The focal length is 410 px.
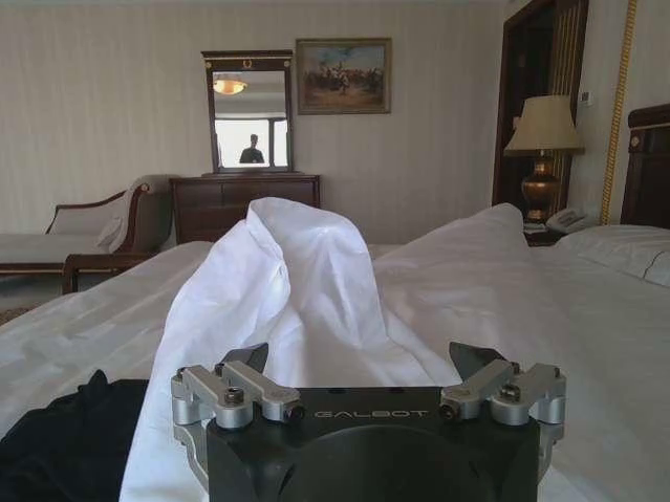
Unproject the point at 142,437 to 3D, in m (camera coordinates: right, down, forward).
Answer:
(-0.148, 0.143, 0.313)

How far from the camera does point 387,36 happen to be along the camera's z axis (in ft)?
11.44

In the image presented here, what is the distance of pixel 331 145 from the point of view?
366.0 centimetres

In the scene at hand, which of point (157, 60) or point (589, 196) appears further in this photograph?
point (157, 60)

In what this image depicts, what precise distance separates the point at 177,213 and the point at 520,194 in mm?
2873

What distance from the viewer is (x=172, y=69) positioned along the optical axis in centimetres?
350.3

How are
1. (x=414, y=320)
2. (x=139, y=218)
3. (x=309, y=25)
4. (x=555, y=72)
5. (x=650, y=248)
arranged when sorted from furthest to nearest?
(x=309, y=25) → (x=139, y=218) → (x=555, y=72) → (x=650, y=248) → (x=414, y=320)

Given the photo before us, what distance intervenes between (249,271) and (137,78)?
12.406 feet

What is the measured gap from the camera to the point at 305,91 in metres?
3.55

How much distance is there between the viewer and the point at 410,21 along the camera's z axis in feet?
11.38

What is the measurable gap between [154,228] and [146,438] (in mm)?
3322

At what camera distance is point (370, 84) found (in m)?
3.56

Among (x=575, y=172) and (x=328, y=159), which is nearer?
(x=575, y=172)

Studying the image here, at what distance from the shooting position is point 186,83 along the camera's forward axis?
138.82 inches

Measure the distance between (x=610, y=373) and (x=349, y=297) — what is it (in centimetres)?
61.1

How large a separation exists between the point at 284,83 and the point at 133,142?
141.7 centimetres

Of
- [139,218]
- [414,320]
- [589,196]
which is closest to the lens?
[414,320]

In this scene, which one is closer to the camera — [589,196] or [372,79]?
[589,196]

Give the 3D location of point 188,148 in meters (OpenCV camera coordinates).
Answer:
(-1.286, -0.900, 3.634)

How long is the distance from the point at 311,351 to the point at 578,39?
2829 millimetres

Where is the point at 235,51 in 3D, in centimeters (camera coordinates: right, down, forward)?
(-82.2, -164.5, 342.6)

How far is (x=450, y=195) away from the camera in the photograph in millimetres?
3773

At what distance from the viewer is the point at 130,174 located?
3.67 metres
